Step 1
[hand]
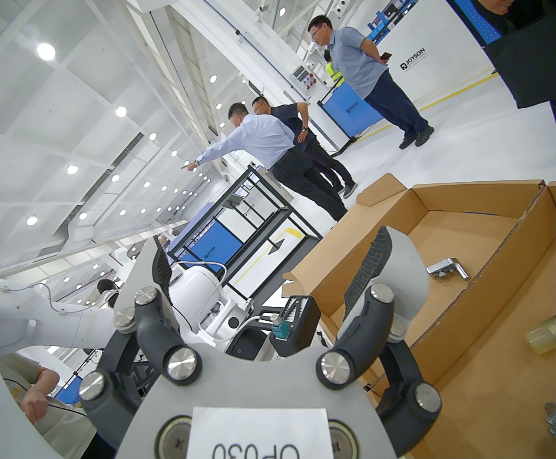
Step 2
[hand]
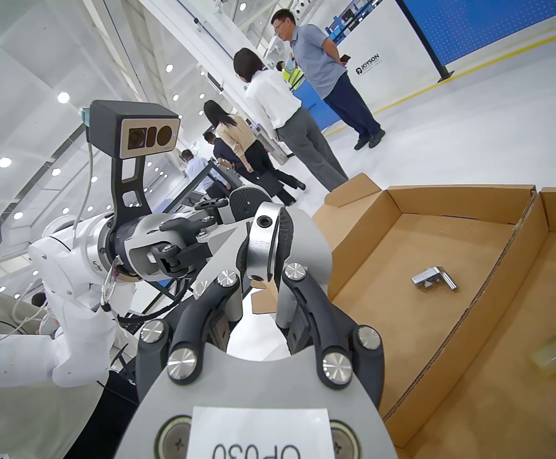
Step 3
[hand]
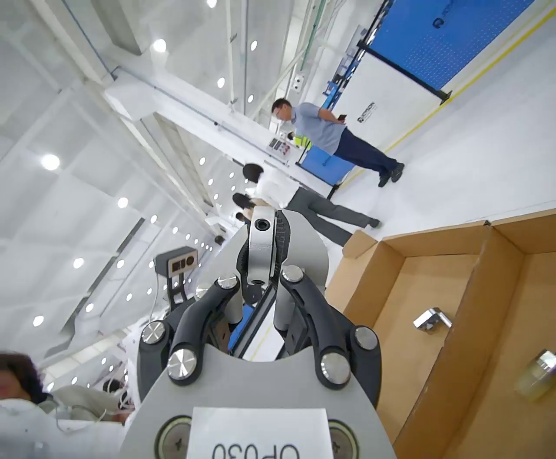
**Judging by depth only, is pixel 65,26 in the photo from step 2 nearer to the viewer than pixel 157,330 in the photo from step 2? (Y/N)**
N

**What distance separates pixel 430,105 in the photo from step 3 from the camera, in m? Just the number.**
2.56

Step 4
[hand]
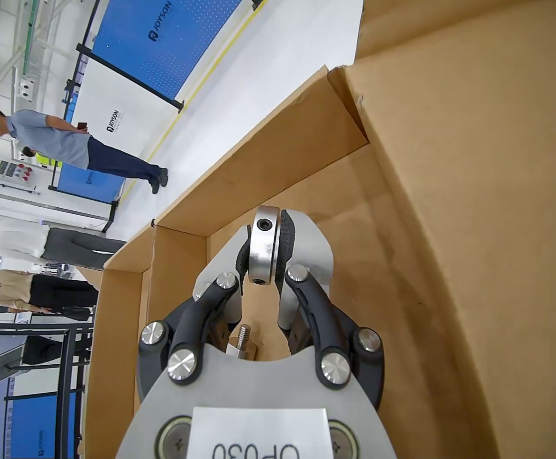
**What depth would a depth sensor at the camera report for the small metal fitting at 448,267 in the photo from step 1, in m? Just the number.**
0.29

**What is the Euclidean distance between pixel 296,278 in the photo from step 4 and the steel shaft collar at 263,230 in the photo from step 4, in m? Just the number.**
0.03

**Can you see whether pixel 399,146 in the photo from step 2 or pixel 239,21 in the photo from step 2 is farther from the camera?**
pixel 239,21 in the photo from step 2

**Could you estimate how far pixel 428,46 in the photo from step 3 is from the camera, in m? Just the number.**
2.02

